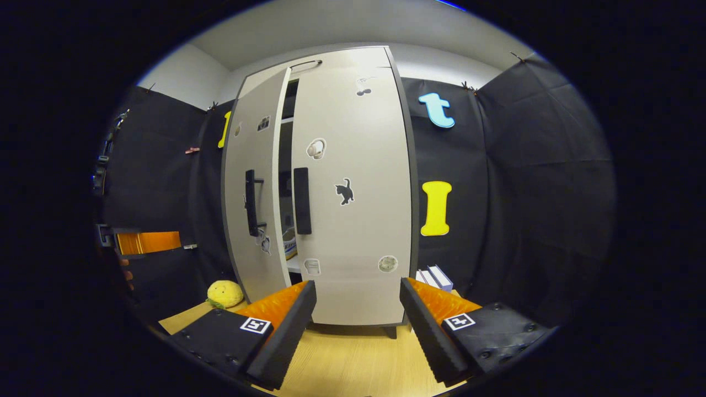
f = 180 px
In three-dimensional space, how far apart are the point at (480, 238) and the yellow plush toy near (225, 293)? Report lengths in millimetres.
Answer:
The distance is about 1358 millimetres.
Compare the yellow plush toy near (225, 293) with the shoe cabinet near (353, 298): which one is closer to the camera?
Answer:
The shoe cabinet is the nearer one.
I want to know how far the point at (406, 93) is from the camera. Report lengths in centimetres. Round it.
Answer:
About 82 centimetres.
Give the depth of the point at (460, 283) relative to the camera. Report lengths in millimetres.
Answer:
Depth: 845 millimetres.
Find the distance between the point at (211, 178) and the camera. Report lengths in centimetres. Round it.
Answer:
That's 73 centimetres.
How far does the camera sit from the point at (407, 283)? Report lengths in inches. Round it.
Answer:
About 5 inches.
